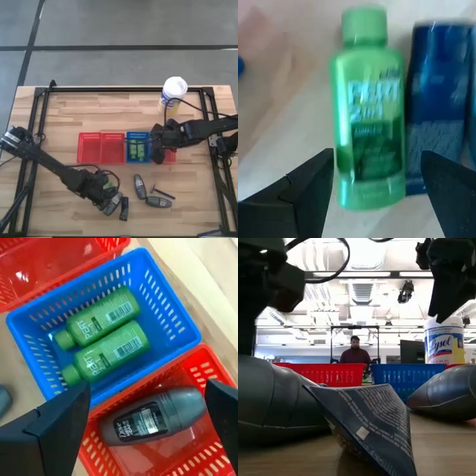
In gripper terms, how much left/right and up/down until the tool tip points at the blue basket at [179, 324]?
right by 1.5 inches and up by 0.3 inches

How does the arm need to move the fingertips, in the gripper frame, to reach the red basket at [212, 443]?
right by 3.1 inches, down by 4.7 inches and forward by 3.7 inches

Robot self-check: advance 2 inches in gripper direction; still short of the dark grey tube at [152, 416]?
yes

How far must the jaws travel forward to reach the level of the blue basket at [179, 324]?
approximately 4.8 inches

